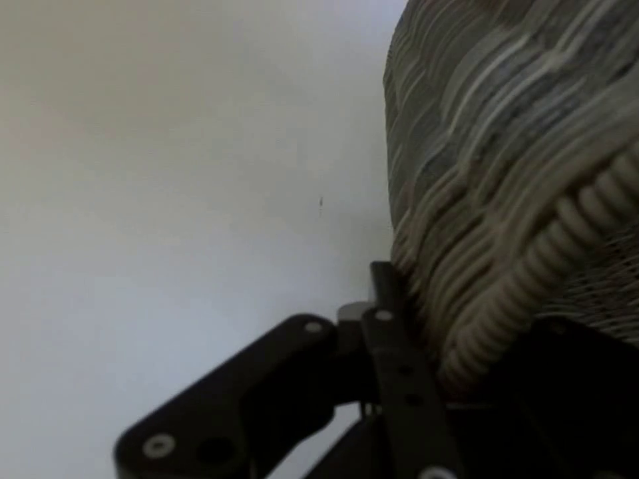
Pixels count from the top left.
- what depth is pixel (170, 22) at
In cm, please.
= 73.0
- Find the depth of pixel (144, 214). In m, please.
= 0.567
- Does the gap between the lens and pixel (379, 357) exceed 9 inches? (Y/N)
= N.
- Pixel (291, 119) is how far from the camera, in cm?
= 76.4
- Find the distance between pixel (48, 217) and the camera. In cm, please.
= 51.4
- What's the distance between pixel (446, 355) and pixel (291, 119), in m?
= 0.689
